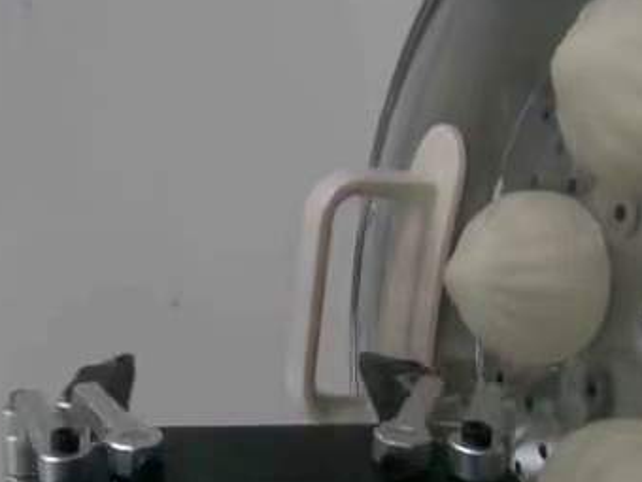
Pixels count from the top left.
- distance camera the spot at pixel (21,280)
(Unit: inches)
- 18.7 in
- Tell me by how much the spot at pixel (118,8) is farther from the camera than the spot at pixel (457,61). (Unit: inches)
- 6.6 in
- What is the distance between the camera and the spot at pixel (202,333)? (Unit: inches)
- 20.2 in
- Which of these two is further from the camera: the spot at pixel (206,46), the spot at pixel (588,214)?
- the spot at pixel (206,46)
- Let me know the depth of the spot at pixel (16,363). (Unit: inches)
- 19.0 in
